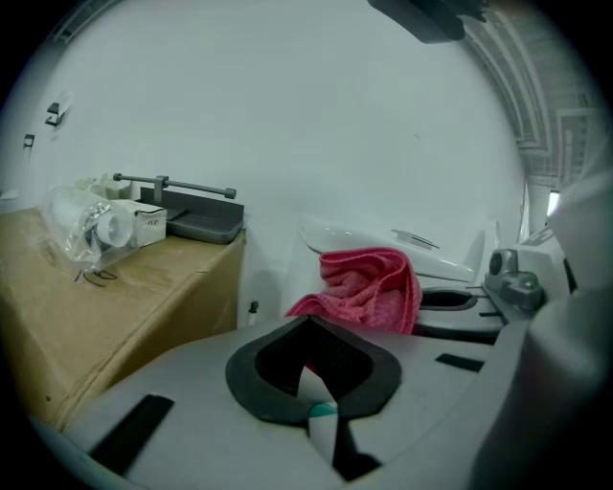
From the lens, the surface at (x=400, y=217) is about 371 mm away.
Along the camera's viewing axis, the surface at (x=419, y=226) is 392 mm out.
Of the surface at (x=265, y=190) and the surface at (x=420, y=222), the one with the larger depth is the surface at (x=420, y=222).
From the viewpoint of this photo, the surface at (x=287, y=268) is 352 mm away.
